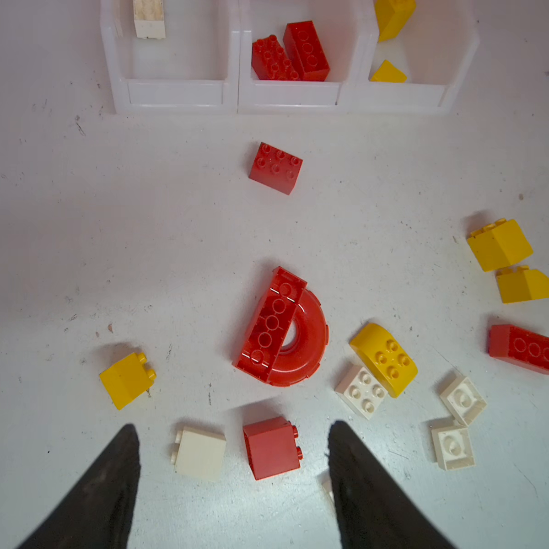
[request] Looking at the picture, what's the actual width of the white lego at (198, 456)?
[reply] ~39 mm
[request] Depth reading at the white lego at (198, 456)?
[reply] ~258 mm
